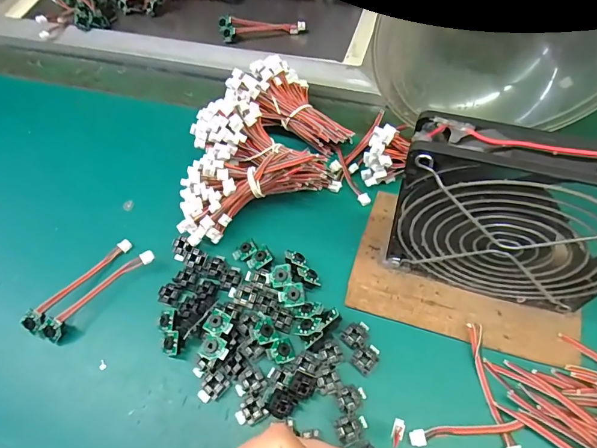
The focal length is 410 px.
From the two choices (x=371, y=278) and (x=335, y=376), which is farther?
(x=371, y=278)

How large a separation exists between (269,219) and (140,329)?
0.118m

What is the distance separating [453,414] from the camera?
0.778 ft

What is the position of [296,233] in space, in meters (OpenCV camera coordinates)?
(-0.002, 0.007, 0.304)

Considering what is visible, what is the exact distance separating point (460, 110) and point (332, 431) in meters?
0.250

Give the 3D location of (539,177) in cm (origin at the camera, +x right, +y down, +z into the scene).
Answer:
(10.4, -2.0, 17.4)

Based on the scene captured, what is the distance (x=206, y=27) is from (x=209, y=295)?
0.408 meters

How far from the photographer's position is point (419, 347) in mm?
257

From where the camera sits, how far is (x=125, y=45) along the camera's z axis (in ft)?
1.385

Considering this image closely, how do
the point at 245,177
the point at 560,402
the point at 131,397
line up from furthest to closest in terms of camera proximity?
the point at 245,177 → the point at 131,397 → the point at 560,402

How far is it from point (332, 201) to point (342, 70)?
0.469 ft

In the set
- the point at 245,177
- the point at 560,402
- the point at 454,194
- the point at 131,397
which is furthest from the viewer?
the point at 245,177

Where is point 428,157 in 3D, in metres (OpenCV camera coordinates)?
(0.060, -0.031, 0.185)

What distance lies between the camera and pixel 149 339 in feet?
0.891

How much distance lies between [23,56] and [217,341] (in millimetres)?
425

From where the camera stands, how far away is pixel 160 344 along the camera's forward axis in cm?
26.8

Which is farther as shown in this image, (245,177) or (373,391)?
(245,177)

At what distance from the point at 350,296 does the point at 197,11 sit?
44.2 centimetres

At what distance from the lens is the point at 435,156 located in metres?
0.184

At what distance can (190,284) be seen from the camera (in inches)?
11.33

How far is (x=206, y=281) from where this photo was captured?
0.938 feet

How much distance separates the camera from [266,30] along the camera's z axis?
440 mm

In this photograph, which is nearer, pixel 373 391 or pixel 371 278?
pixel 373 391
